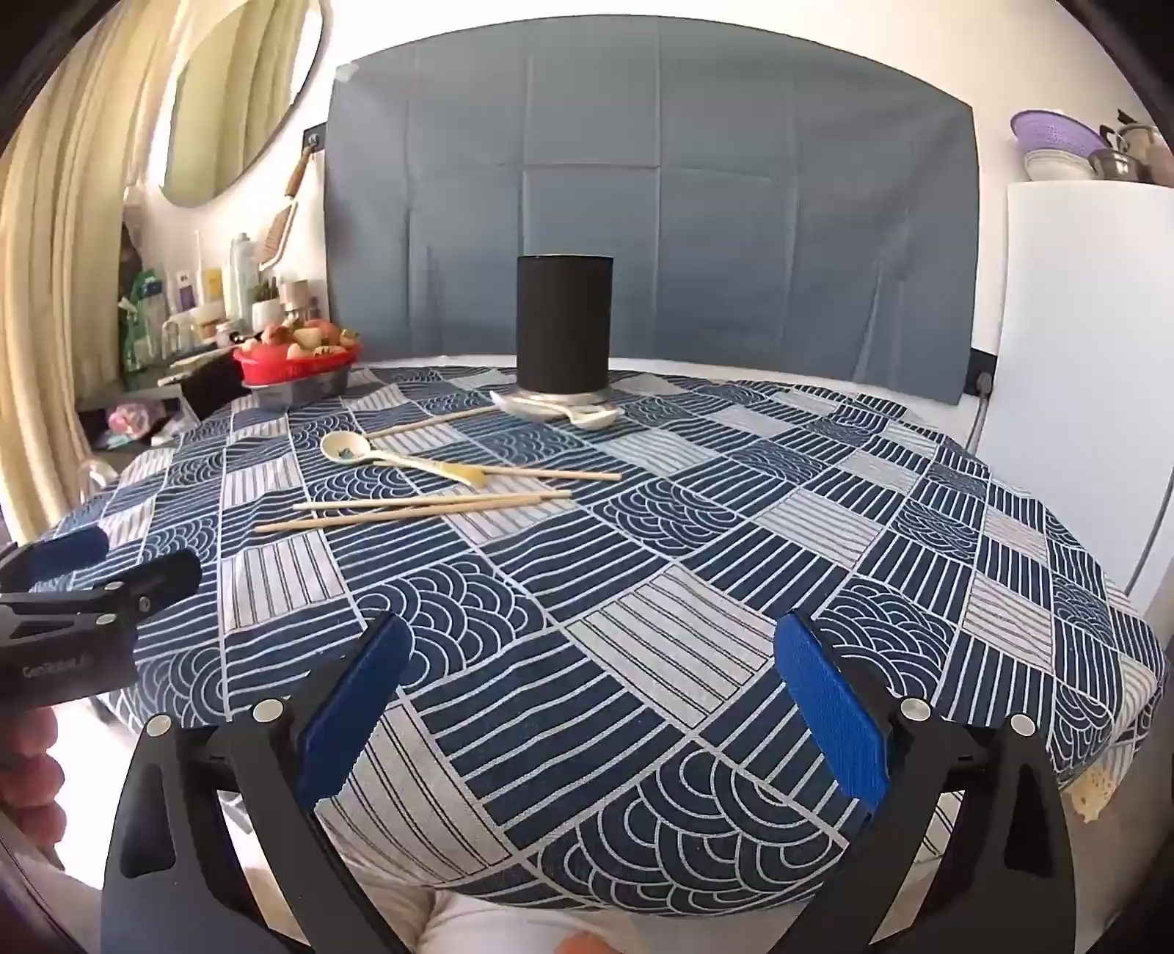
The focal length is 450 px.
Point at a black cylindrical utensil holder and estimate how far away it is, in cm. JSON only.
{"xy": [564, 293], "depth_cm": 42.4}
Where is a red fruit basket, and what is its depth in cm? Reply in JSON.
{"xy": [266, 365], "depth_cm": 40.5}
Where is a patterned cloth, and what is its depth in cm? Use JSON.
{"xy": [593, 730], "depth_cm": 14.2}
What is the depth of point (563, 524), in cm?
26.2
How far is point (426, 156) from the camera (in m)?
0.549
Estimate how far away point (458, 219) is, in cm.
59.6
